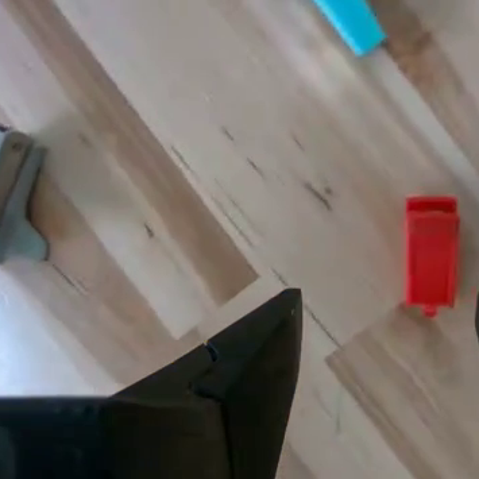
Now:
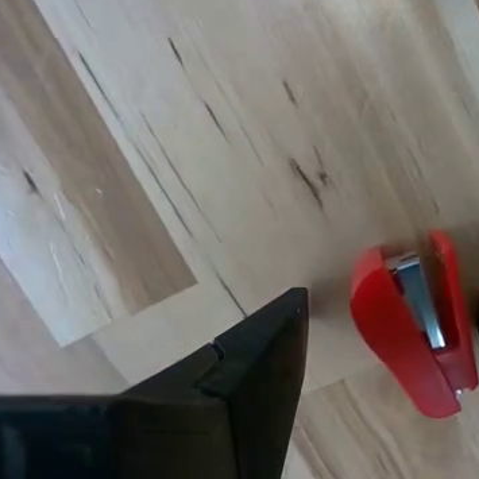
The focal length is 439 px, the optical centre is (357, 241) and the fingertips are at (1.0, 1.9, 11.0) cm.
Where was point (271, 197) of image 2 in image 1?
[298, 210]
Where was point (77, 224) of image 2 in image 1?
[179, 253]
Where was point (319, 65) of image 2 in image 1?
[313, 124]
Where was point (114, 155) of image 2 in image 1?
[198, 205]
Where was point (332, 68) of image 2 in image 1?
[322, 124]
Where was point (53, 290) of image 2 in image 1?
[168, 301]
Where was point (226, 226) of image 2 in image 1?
[273, 235]
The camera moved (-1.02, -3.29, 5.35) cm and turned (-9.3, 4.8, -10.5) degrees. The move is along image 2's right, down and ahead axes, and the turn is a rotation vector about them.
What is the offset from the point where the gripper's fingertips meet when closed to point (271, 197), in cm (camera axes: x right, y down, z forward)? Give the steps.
Match in image 1: (298, 210)
Lens distortion: small
Corrected for the turn = (298, 210) rotated by (9.3, -4.8, 10.5) degrees = (272, 122)
Shift in y = 122 - 197 = -75 px
Pixels from centre = 122 - 241 = -119 px
Depth = (focal length * move down - pixels from centre * move ahead) / shift = (439 * (-3.29) - (-119) * 5.35) / (-75) = (-1444.31 - (-636.65)) / (-75) = -807.66 / (-75) = 10.8 cm
Right of the camera = (x - centre x) * depth / focal length = (271 - 357) * 10.8 / 439 = -2.1 cm
Down from the camera = (y - centre y) * depth / focal length = (197 - 241) * 10.8 / 439 = -1.1 cm
From the fingertips = (right, down, depth) - fingertips = (-2.1, -1.1, 10.8) - (1.0, 1.9, 11.0) = (-3.1, -3.0, -0.2) cm
Would the fingertips close on that exact spot? no
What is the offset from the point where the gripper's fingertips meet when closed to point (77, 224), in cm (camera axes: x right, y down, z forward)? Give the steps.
Match in image 1: (179, 253)
Lens distortion: small
Corrected for the turn = (179, 253) rotated by (9.3, -4.8, 10.5) degrees = (139, 143)
Shift in y = 143 - 224 = -81 px
Pixels from centre = 143 - 241 = -98 px
Depth = (focal length * move down - pixels from centre * move ahead) / shift = (439 * (-3.29) - (-98) * 5.35) / (-81) = (-1444.31 - (-524.3)) / (-81) = -920.01 / (-81) = 11.4 cm
Right of the camera = (x - centre x) * depth / focal length = (77 - 357) * 11.4 / 439 = -7.3 cm
Down from the camera = (y - centre y) * depth / focal length = (224 - 241) * 11.4 / 439 = -0.4 cm
From the fingertips = (right, down, depth) - fingertips = (-7.3, -0.4, 11.4) - (1.0, 1.9, 11.0) = (-8.3, -2.3, 0.4) cm
Would the fingertips close on that exact spot? no
